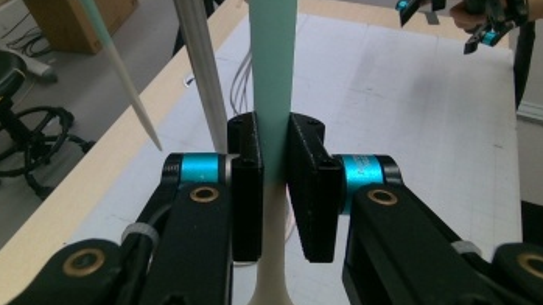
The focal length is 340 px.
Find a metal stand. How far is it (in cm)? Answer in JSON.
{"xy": [192, 33], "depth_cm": 23.3}
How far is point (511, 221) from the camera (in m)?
0.397
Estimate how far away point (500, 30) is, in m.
0.405
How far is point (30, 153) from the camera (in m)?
1.205
